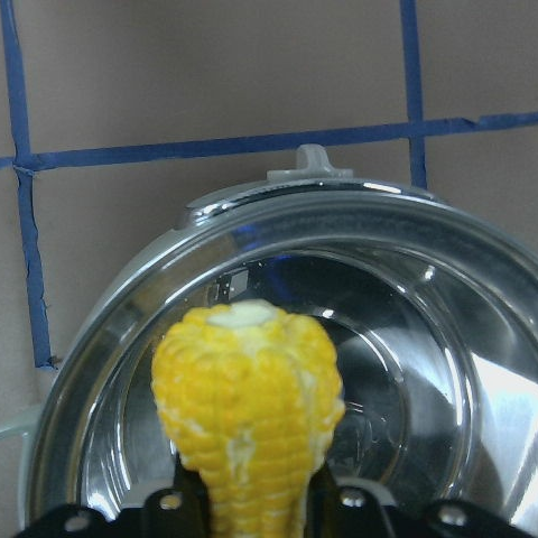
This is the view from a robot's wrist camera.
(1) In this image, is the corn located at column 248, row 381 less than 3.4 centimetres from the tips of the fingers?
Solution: no
